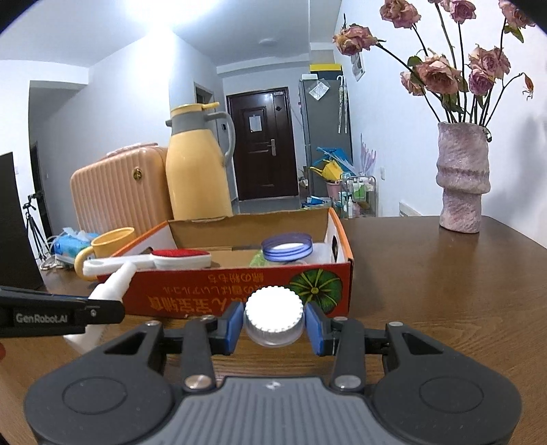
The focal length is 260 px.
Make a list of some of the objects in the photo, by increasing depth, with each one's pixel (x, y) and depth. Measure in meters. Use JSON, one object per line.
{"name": "pink dried rose", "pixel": [437, 74], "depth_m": 0.262}
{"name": "pink dried rose", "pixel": [351, 40], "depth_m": 0.302}
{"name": "blue plastic lid", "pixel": [284, 248], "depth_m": 0.319}
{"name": "yellow mug", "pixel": [105, 245], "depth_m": 0.385}
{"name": "pink stone vase", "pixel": [463, 163], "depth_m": 0.394}
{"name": "pink dried rose", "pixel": [413, 87], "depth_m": 0.441}
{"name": "red cardboard box", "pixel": [232, 242], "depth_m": 0.492}
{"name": "yellow thermos jug", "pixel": [196, 163], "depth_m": 0.499}
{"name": "orange suitcase", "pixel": [128, 187], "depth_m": 0.514}

